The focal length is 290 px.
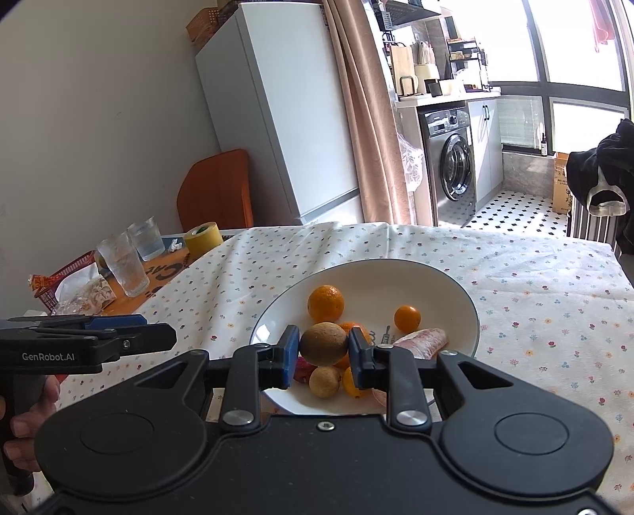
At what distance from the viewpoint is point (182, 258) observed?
0.613 m

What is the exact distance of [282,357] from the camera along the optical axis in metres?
0.101

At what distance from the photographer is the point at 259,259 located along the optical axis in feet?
1.650

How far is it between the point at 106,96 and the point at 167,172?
50.7 centimetres

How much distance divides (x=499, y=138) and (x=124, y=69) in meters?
2.734

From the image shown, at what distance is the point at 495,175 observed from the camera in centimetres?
215.5

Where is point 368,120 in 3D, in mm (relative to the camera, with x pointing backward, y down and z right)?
(-1109, -580, 177)

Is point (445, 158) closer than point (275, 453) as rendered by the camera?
No

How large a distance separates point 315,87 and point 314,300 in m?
0.986

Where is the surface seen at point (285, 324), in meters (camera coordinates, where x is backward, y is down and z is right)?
(-0.305, 0.066, -0.043)

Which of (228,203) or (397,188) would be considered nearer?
(228,203)

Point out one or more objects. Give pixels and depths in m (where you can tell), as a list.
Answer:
- red snack basket (67, 277)
- brown kiwi (324, 344): 0.126 m
- white plate (456, 285): 0.266 m
- pink pomelo segment (422, 341): 0.235 m
- small tan fruit (325, 381): 0.223 m
- orange chair (218, 190): 1.182 m

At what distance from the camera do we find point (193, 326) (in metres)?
0.371

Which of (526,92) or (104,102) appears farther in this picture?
(526,92)

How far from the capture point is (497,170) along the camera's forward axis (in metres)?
2.167

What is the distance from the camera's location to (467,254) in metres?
0.373

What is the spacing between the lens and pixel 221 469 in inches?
1.61

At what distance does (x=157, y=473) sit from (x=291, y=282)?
379 mm
